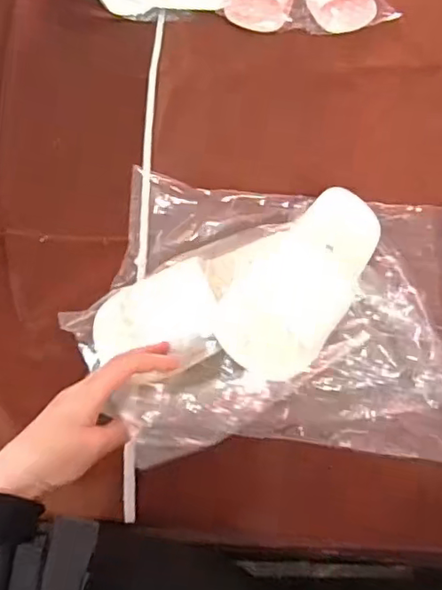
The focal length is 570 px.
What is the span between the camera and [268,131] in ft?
2.46

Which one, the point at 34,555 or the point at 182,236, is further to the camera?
the point at 182,236

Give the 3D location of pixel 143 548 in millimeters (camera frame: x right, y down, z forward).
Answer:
(-68, 218, 507)

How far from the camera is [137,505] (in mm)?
513

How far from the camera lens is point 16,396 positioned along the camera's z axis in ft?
1.79

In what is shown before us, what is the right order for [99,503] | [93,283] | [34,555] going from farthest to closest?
1. [93,283]
2. [99,503]
3. [34,555]

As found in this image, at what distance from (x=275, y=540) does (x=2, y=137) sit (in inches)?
22.50

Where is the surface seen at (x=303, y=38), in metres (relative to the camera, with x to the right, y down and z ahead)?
(0.120, -0.374, 0.801)

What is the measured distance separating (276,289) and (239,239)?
0.208ft

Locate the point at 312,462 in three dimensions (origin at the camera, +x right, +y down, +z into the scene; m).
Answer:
(0.084, 0.153, 0.540)

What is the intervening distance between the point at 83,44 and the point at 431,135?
20.13 inches

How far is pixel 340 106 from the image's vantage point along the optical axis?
2.497ft

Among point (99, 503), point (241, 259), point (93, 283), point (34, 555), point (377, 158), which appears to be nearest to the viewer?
point (34, 555)

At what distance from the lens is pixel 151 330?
0.54 m

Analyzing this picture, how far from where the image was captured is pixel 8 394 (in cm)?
54.7

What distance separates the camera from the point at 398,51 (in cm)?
78.9

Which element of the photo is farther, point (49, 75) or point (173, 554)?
point (49, 75)

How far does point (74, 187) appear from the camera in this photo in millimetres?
685

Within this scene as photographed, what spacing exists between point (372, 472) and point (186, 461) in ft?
0.55

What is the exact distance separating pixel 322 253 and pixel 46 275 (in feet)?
0.99

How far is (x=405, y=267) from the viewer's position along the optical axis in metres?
0.62

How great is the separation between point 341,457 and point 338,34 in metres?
0.59

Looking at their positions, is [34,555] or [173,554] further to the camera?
[173,554]
